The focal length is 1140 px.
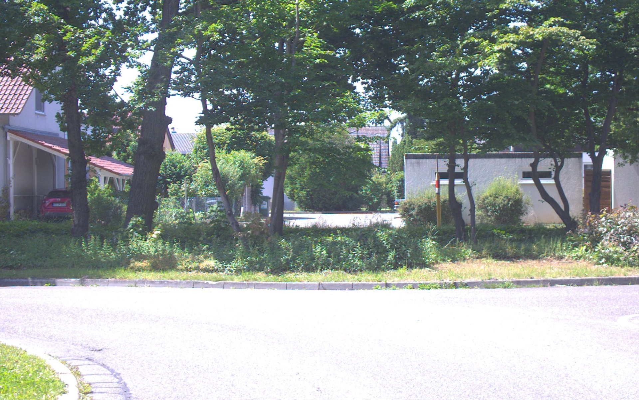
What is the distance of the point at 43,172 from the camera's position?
150 ft

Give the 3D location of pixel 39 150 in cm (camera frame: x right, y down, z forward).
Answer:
(-1103, -179, 4516)

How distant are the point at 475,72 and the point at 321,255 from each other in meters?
5.44

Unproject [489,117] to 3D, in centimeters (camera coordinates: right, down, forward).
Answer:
(336, -151, 2221)

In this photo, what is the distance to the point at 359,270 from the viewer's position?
731 inches

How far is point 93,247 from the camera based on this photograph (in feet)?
74.6

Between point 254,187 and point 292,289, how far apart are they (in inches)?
1369

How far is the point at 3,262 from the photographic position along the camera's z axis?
21.3 m

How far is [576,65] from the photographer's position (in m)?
26.1

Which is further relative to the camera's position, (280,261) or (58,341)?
(280,261)

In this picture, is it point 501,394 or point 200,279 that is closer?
point 501,394

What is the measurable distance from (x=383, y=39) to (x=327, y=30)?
2.08 metres

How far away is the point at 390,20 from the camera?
26.6 meters

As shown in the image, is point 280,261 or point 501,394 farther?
point 280,261

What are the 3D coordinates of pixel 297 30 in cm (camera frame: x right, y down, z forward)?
(-43, -356, 2473)

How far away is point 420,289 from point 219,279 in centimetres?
323

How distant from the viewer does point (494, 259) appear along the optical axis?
19.7 metres

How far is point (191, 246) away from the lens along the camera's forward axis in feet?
78.4

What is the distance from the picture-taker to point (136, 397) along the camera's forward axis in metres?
8.12

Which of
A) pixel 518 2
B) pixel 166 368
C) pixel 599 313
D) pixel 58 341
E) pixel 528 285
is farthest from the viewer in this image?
pixel 518 2

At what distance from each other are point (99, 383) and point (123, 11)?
21.8 meters

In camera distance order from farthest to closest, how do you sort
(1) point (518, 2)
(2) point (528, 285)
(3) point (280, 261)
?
(1) point (518, 2) → (3) point (280, 261) → (2) point (528, 285)

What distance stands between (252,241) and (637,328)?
32.6ft
